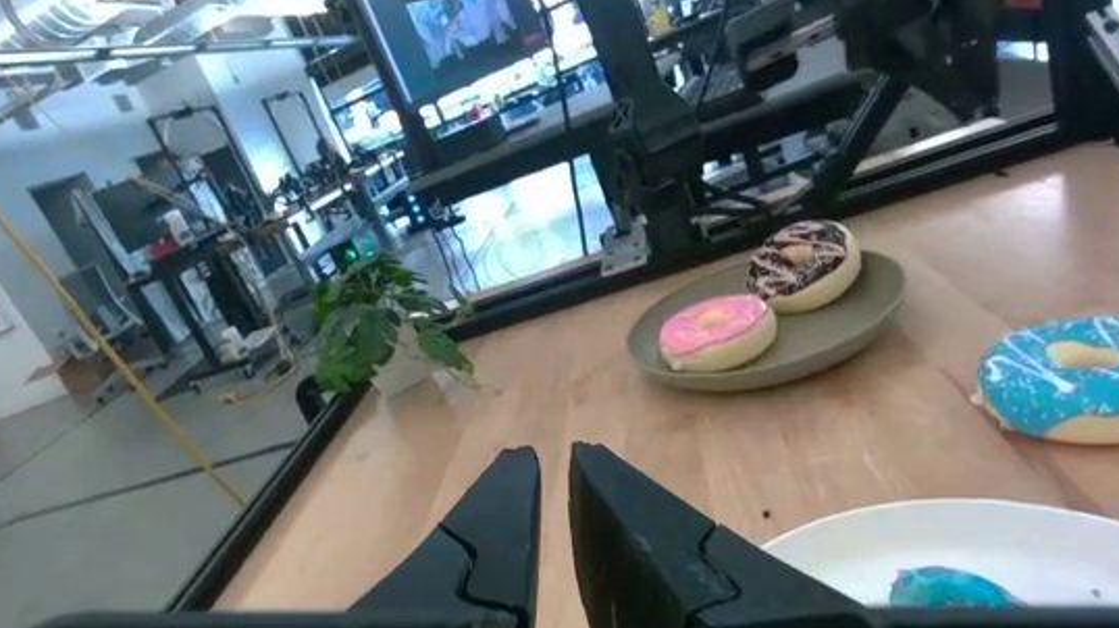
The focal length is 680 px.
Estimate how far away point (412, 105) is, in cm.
109.7
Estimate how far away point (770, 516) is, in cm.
34.1
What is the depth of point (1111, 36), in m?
0.51
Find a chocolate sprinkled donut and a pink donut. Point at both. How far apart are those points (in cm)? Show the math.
Chocolate sprinkled donut: at (801, 263), depth ≈ 48.5 cm
Pink donut: at (718, 329), depth ≈ 46.8 cm
Gap across the image ≈ 8.2 cm
Depth gap = 48.5 - 46.8 = 1.7 cm
Total distance = sqrt(gap across the image^2 + depth gap^2) = sqrt(8.2^2 + 1.7^2) = 8.4 cm
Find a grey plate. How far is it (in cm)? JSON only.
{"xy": [851, 327], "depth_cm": 44.6}
